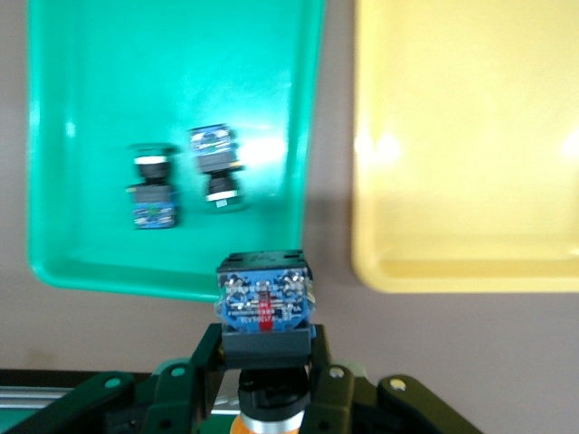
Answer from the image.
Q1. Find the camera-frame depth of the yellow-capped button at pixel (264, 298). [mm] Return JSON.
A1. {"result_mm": 137}

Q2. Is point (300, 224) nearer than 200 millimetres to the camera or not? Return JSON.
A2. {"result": false}

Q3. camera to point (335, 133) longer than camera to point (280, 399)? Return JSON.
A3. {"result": true}

